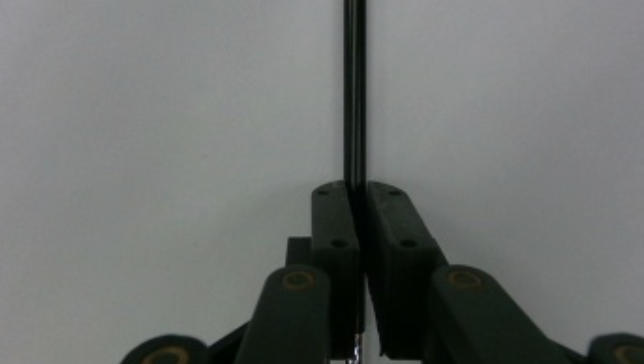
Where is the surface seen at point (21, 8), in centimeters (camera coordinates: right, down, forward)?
(-8.2, -4.7, 11.1)

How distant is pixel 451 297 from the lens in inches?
2.44

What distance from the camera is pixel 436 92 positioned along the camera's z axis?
10.6 centimetres

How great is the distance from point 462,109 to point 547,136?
0.02m

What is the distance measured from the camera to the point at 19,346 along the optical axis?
0.12 m

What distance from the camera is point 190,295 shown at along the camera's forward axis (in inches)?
4.44

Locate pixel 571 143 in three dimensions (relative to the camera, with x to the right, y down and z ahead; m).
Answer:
(0.064, -0.010, 0.105)

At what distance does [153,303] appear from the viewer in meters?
0.11

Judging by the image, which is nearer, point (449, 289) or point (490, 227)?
point (449, 289)

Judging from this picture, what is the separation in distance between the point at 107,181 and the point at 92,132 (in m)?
0.01

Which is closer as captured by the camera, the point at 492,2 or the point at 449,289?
the point at 449,289

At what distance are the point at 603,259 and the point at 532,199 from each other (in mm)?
25

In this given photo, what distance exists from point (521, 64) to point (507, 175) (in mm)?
28

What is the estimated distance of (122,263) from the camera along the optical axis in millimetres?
113

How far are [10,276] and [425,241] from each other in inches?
4.60

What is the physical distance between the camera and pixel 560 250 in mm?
106

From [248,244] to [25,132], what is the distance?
7.0cm

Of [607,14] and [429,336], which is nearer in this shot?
[429,336]

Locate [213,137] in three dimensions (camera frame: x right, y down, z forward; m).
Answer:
(-0.029, -0.012, 0.110)

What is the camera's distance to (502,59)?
10.4 cm

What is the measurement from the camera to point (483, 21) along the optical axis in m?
0.10
